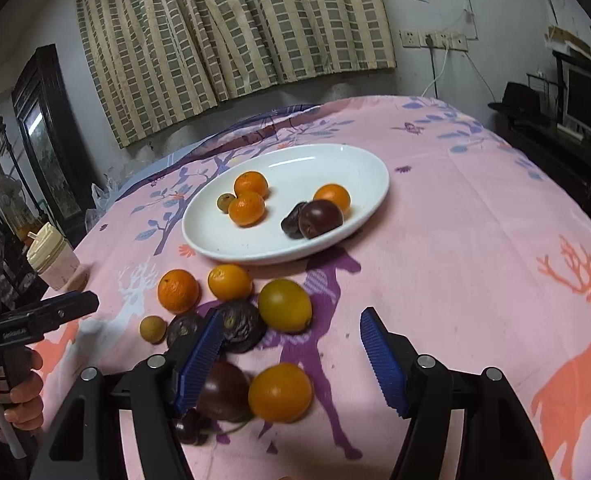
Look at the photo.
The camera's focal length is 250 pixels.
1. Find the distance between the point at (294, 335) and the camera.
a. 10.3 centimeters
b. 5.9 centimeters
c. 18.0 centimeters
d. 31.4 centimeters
c. 18.0 centimeters
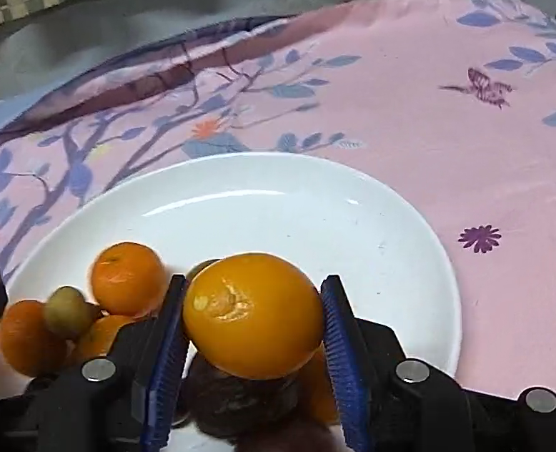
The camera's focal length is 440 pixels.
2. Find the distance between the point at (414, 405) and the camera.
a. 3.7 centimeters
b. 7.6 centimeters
b. 7.6 centimeters
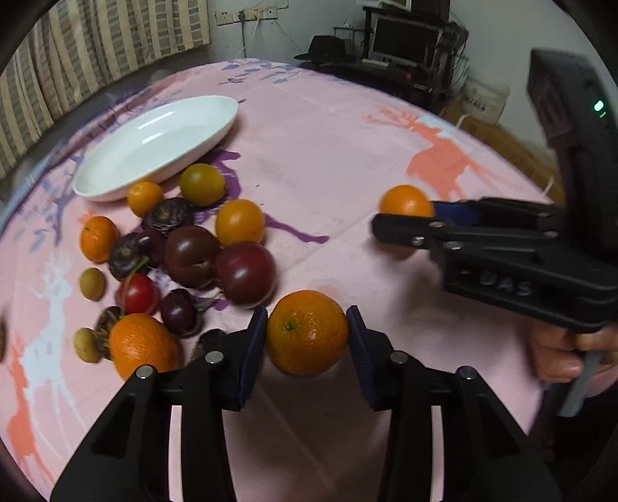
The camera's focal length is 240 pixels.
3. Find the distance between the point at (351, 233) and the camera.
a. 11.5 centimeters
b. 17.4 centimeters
b. 17.4 centimeters
